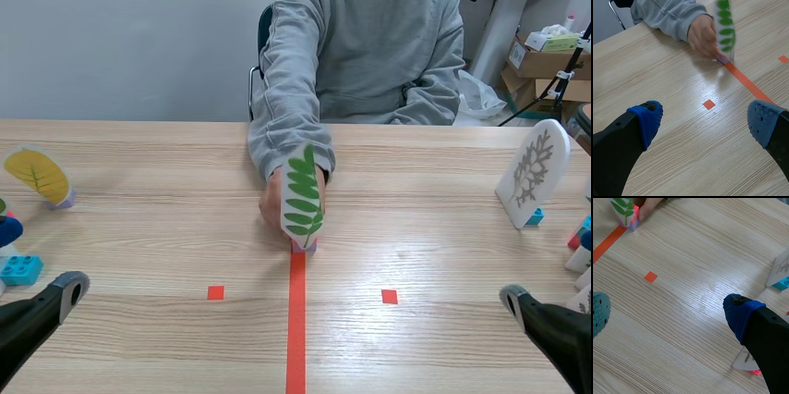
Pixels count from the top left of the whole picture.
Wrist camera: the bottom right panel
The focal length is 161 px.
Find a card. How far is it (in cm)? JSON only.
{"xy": [623, 207], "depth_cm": 28.8}
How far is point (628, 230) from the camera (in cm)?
34.1
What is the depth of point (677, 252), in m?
0.339
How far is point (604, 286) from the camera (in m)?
0.293
